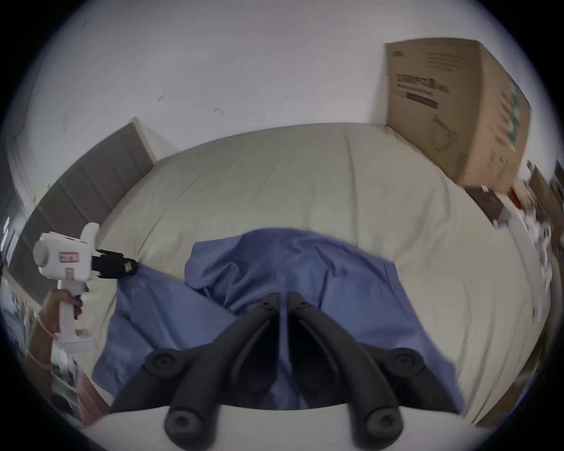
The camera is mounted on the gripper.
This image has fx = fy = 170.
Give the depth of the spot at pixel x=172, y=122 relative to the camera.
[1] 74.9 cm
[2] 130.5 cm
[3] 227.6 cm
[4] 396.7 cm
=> [1] 74.9 cm
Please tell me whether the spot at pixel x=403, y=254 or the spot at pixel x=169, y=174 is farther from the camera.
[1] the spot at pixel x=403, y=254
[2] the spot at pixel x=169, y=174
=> [2] the spot at pixel x=169, y=174
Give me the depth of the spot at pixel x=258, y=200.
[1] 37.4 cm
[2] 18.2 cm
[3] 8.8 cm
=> [1] 37.4 cm
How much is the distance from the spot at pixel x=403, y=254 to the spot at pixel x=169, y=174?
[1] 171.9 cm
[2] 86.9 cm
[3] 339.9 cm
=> [2] 86.9 cm
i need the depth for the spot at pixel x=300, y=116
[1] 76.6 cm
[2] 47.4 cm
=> [1] 76.6 cm
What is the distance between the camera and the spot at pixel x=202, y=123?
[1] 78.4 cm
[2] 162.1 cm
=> [1] 78.4 cm
